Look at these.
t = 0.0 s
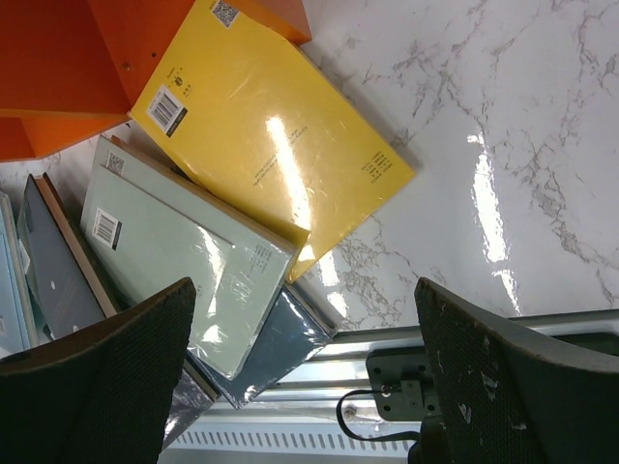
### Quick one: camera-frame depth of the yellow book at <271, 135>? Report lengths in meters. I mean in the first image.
0.306 m.

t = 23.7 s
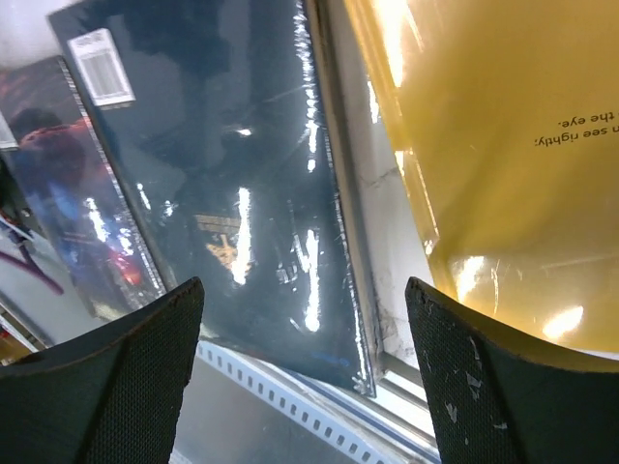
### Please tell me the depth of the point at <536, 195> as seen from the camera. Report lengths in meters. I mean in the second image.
0.114 m.

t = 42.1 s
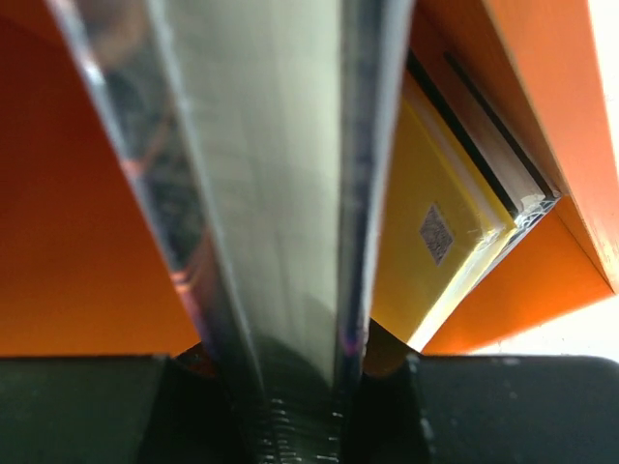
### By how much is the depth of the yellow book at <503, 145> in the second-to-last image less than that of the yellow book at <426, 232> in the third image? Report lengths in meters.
0.048 m.

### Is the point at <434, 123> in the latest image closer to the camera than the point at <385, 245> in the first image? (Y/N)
Y.

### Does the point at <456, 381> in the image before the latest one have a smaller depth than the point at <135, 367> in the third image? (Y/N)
N.

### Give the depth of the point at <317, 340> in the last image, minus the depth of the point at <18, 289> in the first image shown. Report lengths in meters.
-0.383 m.

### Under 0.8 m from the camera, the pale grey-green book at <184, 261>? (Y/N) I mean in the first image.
Y.

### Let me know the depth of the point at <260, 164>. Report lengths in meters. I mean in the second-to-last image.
0.162 m.

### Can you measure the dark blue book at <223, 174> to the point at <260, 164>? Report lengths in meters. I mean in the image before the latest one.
0.024 m.

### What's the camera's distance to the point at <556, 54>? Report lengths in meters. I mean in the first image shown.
0.251 m.

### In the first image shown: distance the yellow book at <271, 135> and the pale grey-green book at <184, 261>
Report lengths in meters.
0.138 m.

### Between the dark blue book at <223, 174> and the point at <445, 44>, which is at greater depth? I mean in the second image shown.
The dark blue book at <223, 174>.

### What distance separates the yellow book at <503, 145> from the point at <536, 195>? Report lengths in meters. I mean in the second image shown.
0.019 m.

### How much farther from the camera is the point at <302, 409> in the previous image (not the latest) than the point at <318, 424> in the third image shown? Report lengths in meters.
0.225 m.

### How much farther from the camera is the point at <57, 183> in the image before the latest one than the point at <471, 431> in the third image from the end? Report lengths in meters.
0.171 m.

